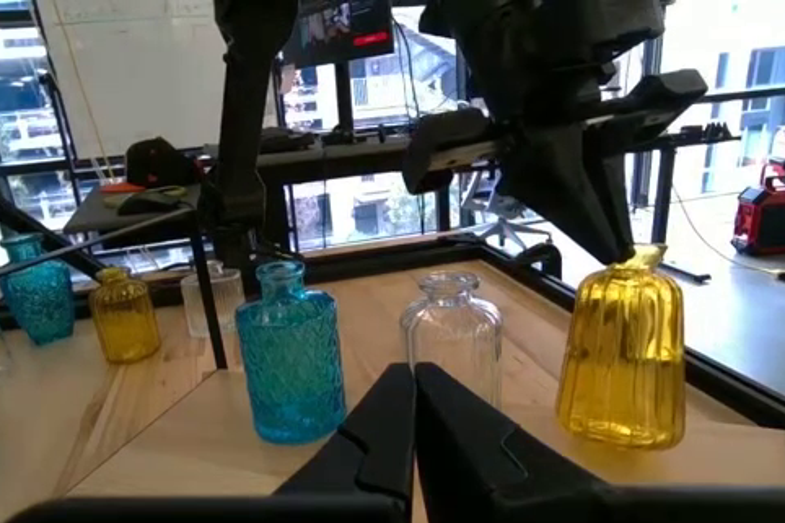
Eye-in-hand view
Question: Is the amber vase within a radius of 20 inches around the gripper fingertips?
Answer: yes

